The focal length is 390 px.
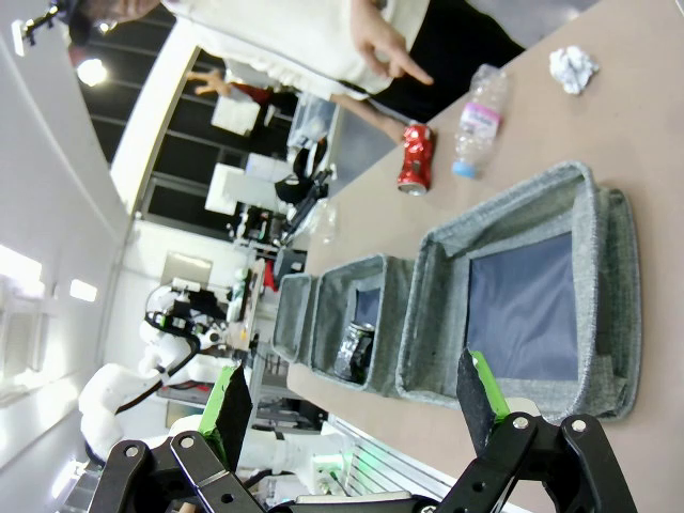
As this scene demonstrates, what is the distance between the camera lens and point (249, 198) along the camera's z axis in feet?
16.05

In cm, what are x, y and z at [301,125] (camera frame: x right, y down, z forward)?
(-24.2, -91.2, 241.8)

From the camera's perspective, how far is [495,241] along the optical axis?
1.510 feet

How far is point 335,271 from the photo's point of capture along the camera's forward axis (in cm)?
80.9

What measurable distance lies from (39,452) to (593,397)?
162.75 inches

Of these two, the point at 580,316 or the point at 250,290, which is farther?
the point at 250,290

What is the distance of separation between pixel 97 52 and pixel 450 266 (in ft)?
17.99

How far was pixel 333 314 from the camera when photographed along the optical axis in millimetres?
845

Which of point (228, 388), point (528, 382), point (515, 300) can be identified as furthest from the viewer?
point (515, 300)

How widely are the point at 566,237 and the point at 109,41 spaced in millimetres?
5651

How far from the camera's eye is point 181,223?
4.82 m

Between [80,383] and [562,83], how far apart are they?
4.98m

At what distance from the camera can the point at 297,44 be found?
709mm

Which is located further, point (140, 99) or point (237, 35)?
point (140, 99)

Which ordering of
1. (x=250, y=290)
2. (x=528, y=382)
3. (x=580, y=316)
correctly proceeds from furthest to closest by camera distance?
(x=250, y=290) > (x=528, y=382) > (x=580, y=316)

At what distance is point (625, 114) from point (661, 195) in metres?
0.10

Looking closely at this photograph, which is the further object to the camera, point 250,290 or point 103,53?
point 103,53

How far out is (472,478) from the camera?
7.9cm

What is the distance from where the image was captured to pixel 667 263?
25.3 centimetres

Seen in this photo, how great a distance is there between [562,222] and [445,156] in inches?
12.45

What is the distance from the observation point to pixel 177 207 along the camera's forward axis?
15.664 ft

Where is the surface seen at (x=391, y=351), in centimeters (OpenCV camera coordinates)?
(7.9, 12.7, 57.7)

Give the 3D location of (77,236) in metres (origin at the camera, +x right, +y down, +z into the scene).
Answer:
(-2.577, -0.293, 3.248)
